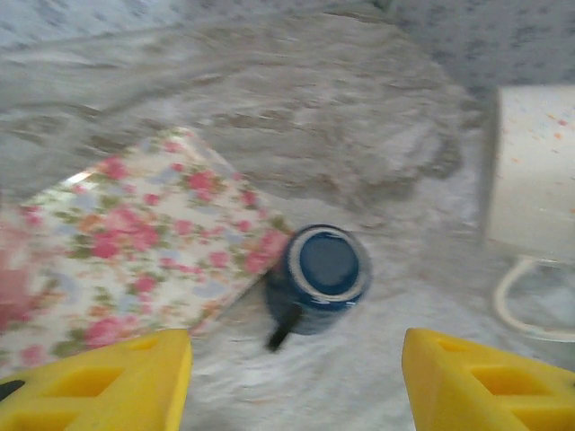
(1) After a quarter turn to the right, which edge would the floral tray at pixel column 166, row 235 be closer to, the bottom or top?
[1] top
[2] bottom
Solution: [1] top
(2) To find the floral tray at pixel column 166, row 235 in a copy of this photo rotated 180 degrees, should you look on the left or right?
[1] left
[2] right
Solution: [2] right
